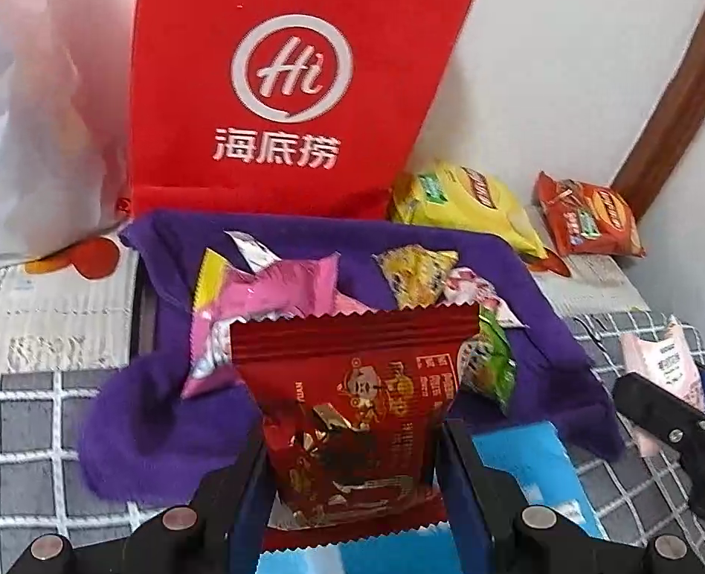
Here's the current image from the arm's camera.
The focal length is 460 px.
how much farther the spot at <256, 45> is than the spot at <15, 536>: 11cm.
farther object (the spot at <540, 448> | the spot at <228, 509>): The spot at <540, 448>.
camera distance the spot at <567, 499> minus the spot at <329, 354>: 12cm.
estimated depth of the spot at <47, 307>: 28cm.
3D distance between the spot at <256, 45> and the spot at <228, 509>: 29cm.
